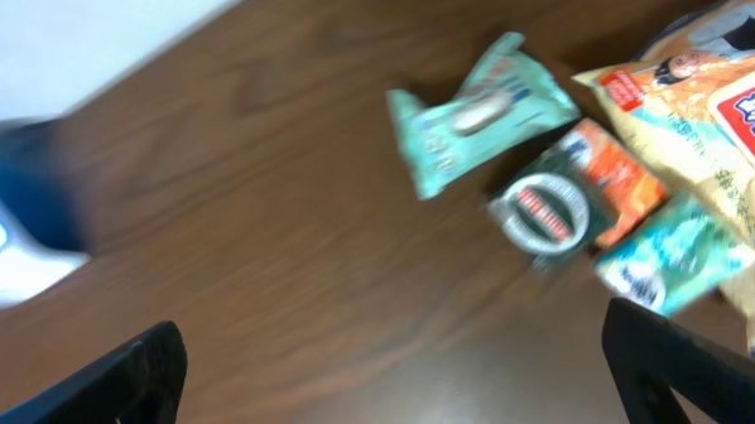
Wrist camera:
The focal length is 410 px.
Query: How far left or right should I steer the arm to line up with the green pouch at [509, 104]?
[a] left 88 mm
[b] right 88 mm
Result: [b] right 88 mm
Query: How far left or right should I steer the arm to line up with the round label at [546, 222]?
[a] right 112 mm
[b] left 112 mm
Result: [a] right 112 mm
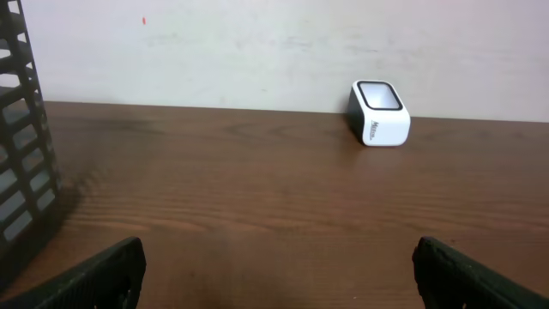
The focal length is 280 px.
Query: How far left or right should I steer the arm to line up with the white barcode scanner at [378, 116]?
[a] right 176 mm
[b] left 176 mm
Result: [a] right 176 mm
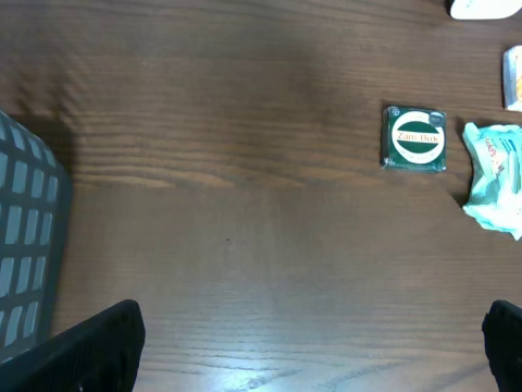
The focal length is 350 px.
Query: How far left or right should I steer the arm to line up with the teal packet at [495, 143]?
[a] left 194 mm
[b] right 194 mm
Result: [b] right 194 mm
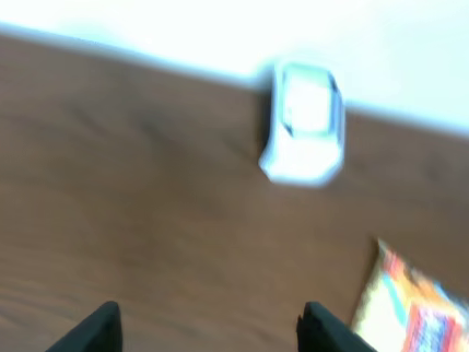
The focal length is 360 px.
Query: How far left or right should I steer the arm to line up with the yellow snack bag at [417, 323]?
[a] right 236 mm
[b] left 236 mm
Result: [a] right 236 mm
